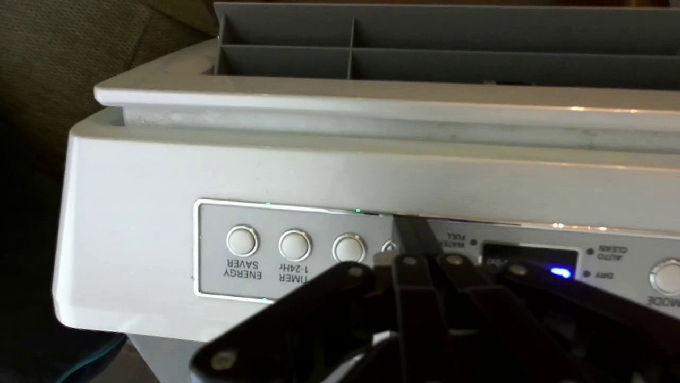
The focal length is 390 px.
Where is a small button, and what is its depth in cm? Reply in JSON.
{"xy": [348, 245], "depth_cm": 18.0}
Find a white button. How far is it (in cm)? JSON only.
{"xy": [294, 242], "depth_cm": 18.3}
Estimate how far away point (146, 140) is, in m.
0.190
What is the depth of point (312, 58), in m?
0.232
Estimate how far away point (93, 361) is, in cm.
30.3
